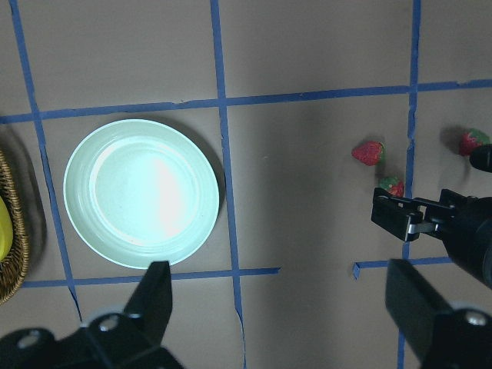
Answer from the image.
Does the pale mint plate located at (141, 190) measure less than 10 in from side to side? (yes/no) yes
